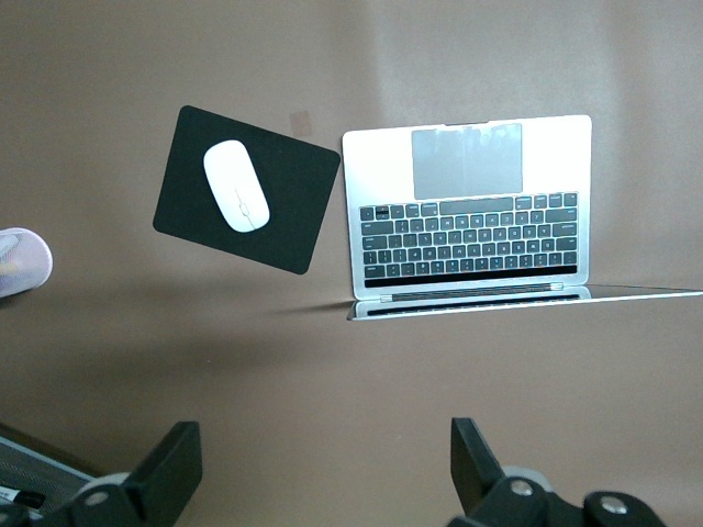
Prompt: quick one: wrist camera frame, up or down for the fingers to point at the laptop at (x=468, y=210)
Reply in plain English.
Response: The gripper should go up.

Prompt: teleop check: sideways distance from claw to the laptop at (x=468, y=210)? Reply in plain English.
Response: About 15.1 cm to the right, I think.

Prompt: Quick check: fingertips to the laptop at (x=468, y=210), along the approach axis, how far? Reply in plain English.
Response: Roughly 37.7 cm.

